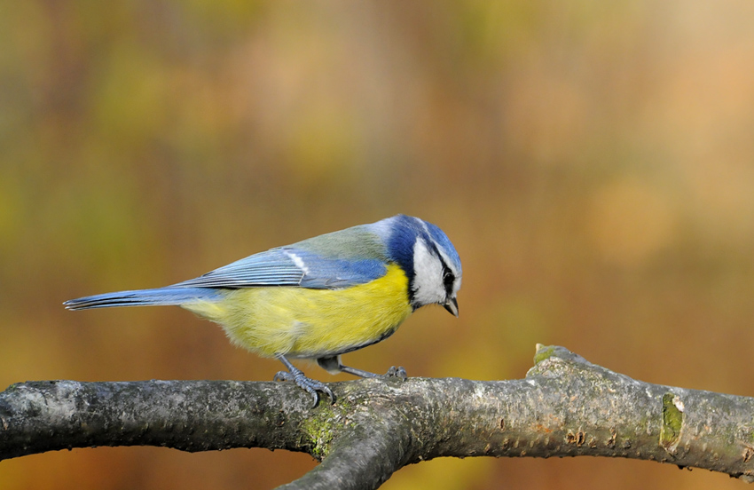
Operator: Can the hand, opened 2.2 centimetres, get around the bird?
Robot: No
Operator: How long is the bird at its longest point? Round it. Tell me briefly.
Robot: around 11 centimetres
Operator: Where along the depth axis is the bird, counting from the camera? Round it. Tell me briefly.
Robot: The camera is 26 centimetres from the bird.
